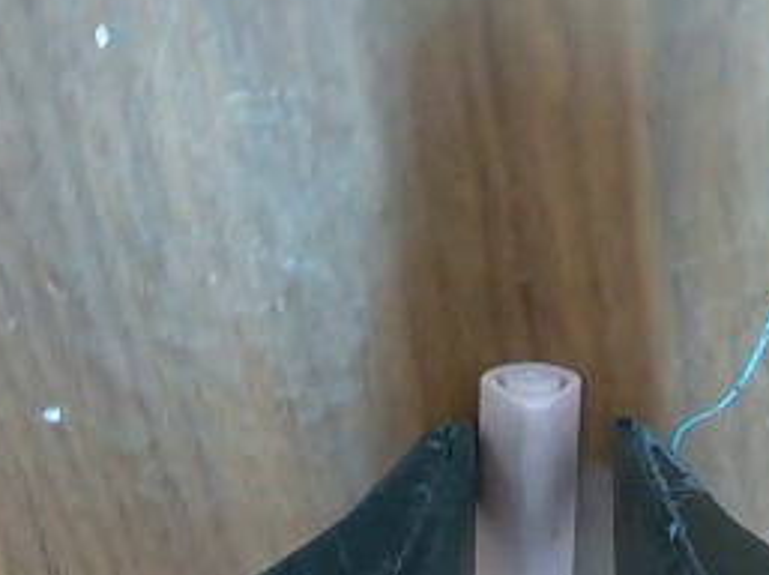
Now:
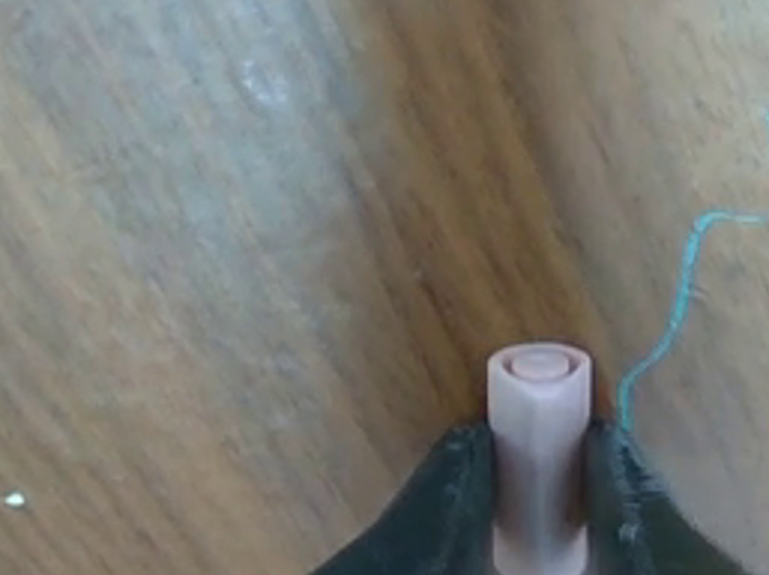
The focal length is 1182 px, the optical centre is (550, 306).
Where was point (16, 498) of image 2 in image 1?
[54, 413]
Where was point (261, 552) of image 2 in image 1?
[282, 523]
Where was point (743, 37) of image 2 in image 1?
out of view
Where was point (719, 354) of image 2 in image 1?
out of view
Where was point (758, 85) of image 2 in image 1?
out of view
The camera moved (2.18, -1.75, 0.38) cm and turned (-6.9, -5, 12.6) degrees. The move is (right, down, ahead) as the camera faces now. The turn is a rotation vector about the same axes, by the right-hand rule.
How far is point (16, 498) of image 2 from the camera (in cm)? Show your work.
Match in image 1: (54, 413)
Lens distortion: small
Without the rotation = (54, 413) rotated by (6.9, 5, -12.6) degrees = (193, 361)
Shift in x = 193 − 16 = 177 px
Pixels from centre = 193 − 550 = -357 px
Depth = (focal length × move right − pixels from centre × move ahead) / shift = (1182 × 2.18 − (-357) × 0.38) / 177 = (2576.76 − (-135.66)) / 177 = 2712.42 / 177 = 15.3 cm
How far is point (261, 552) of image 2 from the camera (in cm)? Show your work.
Match in image 1: (282, 523)
Lens distortion: small
Without the rotation = (282, 523) rotated by (6.9, 5, -12.6) degrees = (428, 418)
Shift in x = 428 − 261 = 167 px
Pixels from centre = 428 − 550 = -122 px
Depth = (focal length × move right − pixels from centre × move ahead) / shift = (1182 × 2.18 − (-122) × 0.38) / 167 = (2576.76 − (-46.36)) / 167 = 2623.12 / 167 = 15.7 cm
